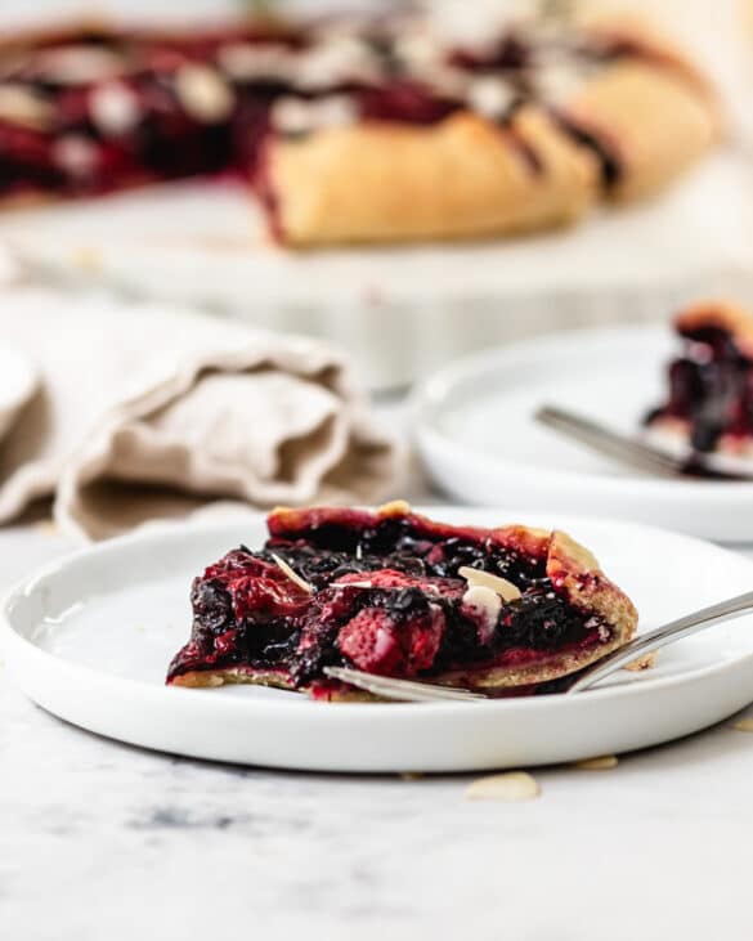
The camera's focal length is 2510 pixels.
| range to the fork handle located at 608,442 (m) | 0.797 |
| nearest pick (the sliced almond located at 503,788, point 278,319) | sliced almond located at 503,788 |
| the berry galette slice located at 399,604 to the fork handle located at 608,442 dist (m) | 0.255 |
| more distant: the berry galette slice located at 399,604 or point 743,376 | point 743,376 |
| point 411,188-point 440,734 closer to camera | point 440,734 |
